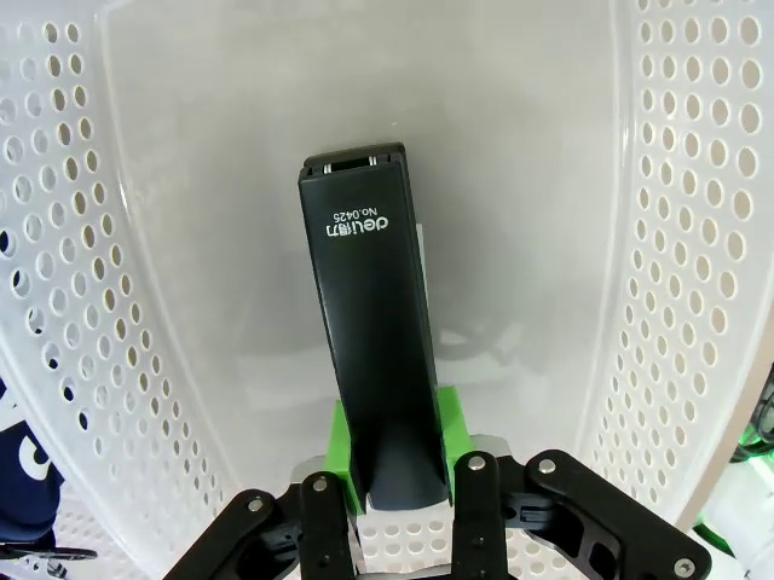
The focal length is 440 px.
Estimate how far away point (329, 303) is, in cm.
11.5
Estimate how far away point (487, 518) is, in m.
0.084
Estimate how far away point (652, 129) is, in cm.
12.2
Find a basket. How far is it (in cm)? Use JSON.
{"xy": [677, 241], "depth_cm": 12.2}
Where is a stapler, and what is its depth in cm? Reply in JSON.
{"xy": [369, 364], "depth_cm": 11.9}
